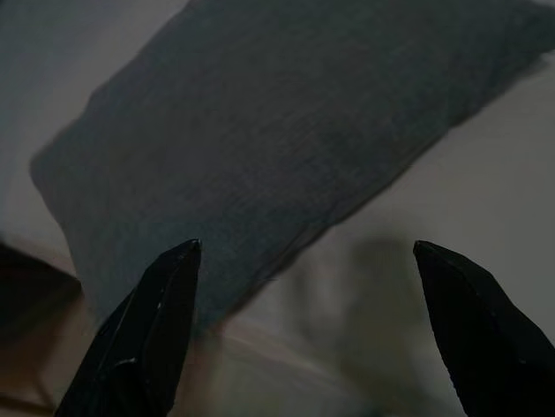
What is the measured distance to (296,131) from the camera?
0.650 feet

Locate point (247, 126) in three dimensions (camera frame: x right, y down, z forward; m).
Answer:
(-0.018, -0.048, 0.209)

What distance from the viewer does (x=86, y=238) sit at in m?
0.247

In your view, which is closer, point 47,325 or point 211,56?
point 211,56

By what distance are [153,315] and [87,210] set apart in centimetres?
21.2

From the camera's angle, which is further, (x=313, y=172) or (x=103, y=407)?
(x=313, y=172)

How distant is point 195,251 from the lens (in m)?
0.107

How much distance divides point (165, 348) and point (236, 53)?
0.205 meters

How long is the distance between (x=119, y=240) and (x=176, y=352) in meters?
0.162

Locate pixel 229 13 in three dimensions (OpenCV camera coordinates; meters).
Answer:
(-0.034, -0.139, 0.253)

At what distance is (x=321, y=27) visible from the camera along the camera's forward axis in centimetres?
21.6

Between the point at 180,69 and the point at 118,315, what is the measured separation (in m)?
0.222

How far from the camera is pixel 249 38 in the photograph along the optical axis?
23.5cm

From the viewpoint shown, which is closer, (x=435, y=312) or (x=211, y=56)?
(x=435, y=312)

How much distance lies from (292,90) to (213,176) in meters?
0.067

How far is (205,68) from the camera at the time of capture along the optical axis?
24.3cm

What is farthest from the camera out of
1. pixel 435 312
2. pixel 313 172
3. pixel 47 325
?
pixel 47 325

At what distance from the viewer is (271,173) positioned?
0.651ft

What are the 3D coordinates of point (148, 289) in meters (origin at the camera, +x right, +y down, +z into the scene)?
(-0.030, 0.018, 0.082)

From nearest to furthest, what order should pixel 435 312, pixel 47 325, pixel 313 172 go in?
1. pixel 435 312
2. pixel 313 172
3. pixel 47 325

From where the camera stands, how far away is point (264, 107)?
0.685ft

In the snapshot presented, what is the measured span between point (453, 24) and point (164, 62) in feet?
0.653

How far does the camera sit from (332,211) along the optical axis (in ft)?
0.665
